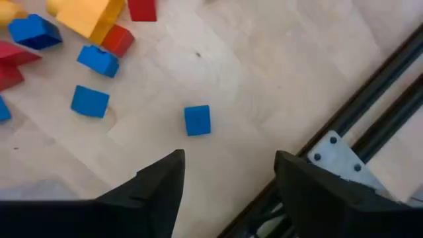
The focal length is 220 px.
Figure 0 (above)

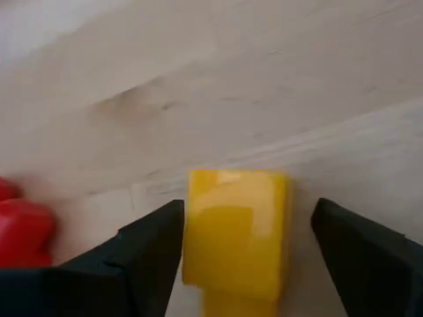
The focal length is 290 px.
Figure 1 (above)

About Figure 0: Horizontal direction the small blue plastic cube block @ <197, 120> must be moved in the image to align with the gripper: right.
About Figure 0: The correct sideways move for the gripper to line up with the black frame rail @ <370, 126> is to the right.
